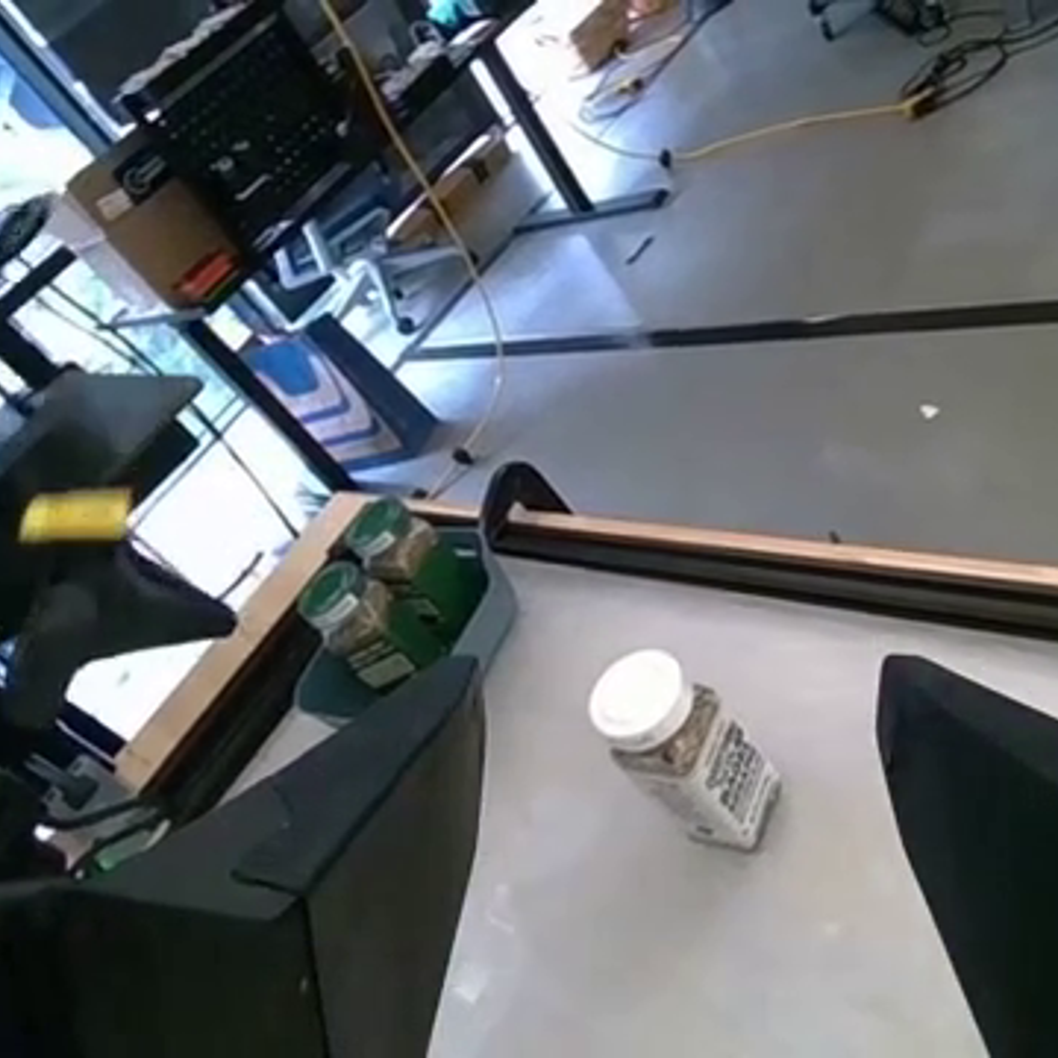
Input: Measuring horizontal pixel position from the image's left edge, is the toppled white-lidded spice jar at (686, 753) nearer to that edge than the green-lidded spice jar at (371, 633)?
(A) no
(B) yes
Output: (A)
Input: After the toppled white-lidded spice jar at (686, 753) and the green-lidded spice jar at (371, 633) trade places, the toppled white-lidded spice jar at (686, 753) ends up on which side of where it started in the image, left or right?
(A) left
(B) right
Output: (A)
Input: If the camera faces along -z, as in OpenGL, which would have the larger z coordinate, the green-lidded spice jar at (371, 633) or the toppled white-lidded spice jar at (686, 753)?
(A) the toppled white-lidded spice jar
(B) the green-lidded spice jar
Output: (A)
